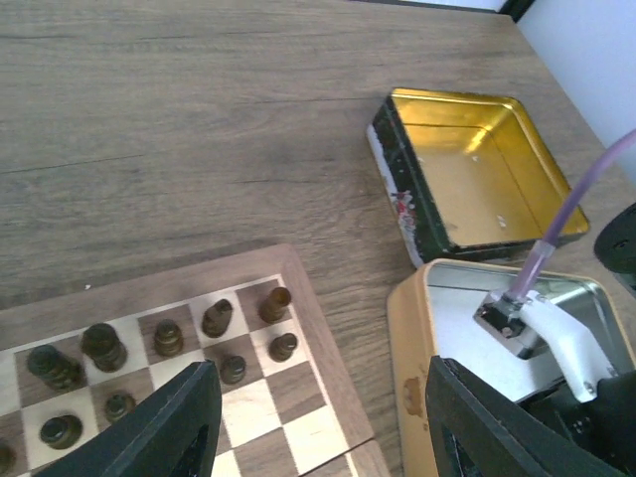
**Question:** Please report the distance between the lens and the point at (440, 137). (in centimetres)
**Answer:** Looks like 43.3cm.

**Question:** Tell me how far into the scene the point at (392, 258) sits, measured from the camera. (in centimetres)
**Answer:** Roughly 34.3cm from the viewpoint.

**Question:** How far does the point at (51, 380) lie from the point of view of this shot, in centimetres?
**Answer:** The camera is 18.8cm from the point at (51, 380).

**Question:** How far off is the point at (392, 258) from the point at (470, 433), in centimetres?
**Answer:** Close to 27.7cm.

